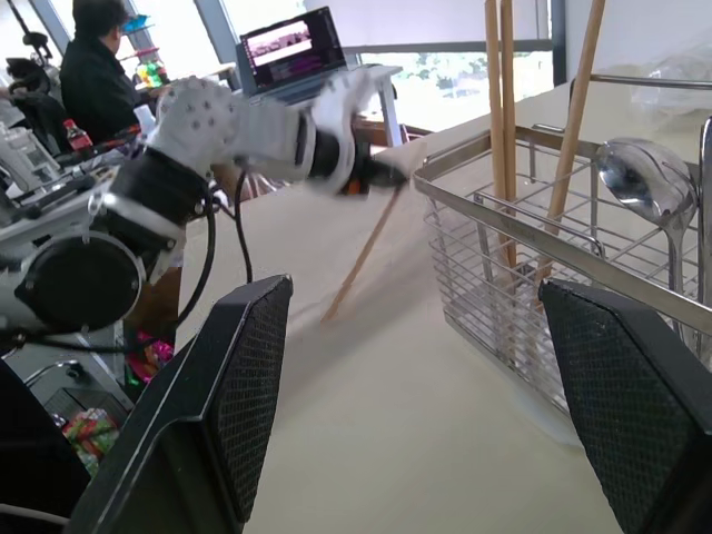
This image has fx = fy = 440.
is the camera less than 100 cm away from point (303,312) Yes.
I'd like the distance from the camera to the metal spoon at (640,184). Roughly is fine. Roughly 19 cm.
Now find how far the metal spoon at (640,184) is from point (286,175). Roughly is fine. Best guess: 25 cm.
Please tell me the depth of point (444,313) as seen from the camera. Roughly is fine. Approximately 36 cm.
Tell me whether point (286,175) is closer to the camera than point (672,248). No.
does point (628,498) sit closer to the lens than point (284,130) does Yes.
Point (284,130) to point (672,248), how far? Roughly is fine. Approximately 27 cm.
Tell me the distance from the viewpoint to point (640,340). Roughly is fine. Depth: 7 cm.
